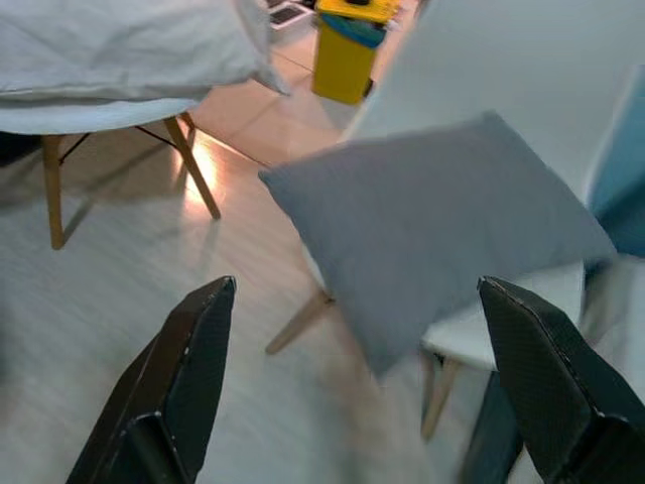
Prompt: Compare the depth of the spot at pixel (247,42) and the spot at pixel (616,381). Which is farther?
Response: the spot at pixel (247,42)

Prompt: Compare the depth of the spot at pixel (158,276) and the spot at pixel (446,208). Which is farther?
Response: the spot at pixel (158,276)

Prompt: Give the depth of the grey pillow located at (434,226) relative to the camera. (in millimetres)
Response: 544mm

Prompt: In this picture, how far from the camera is the spot at pixel (458,208) (millimetres)?
Response: 562mm

